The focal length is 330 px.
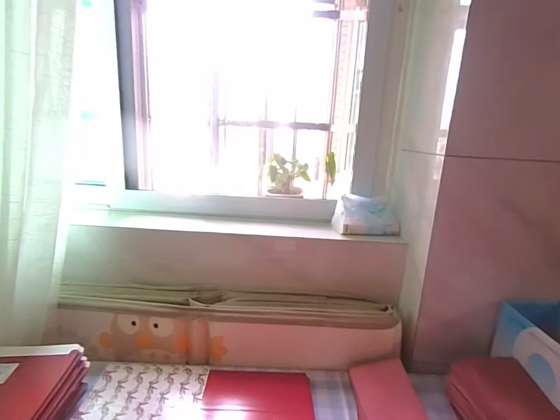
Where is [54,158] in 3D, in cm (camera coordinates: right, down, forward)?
(-38.3, -8.8, 56.3)

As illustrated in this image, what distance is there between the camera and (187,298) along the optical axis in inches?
25.84

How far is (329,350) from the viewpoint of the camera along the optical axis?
636 mm

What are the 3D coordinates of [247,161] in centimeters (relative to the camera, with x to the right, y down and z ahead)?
(-10.5, -15.8, 108.5)

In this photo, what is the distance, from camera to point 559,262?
1.975 feet

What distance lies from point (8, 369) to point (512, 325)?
80.8 cm

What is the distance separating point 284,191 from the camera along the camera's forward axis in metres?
0.960

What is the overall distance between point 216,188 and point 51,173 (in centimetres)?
54.1

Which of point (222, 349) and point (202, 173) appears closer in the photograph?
point (222, 349)

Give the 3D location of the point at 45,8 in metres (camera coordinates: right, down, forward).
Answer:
(-0.367, -0.315, 0.521)

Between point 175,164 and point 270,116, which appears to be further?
point 270,116

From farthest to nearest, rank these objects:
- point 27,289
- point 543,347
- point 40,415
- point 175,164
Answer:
point 175,164
point 27,289
point 543,347
point 40,415

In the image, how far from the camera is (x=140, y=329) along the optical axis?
24.15 inches

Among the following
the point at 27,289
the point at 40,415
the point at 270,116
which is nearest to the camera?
the point at 40,415

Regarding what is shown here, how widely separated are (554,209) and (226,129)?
84.9 centimetres

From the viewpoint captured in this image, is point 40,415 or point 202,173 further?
point 202,173

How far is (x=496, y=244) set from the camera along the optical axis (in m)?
0.581

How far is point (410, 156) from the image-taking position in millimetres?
683

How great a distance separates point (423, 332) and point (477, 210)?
240 mm

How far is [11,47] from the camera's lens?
1.636 ft

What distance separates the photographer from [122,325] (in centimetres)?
61.1

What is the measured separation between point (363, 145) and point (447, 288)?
1.170ft

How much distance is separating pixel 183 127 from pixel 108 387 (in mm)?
716
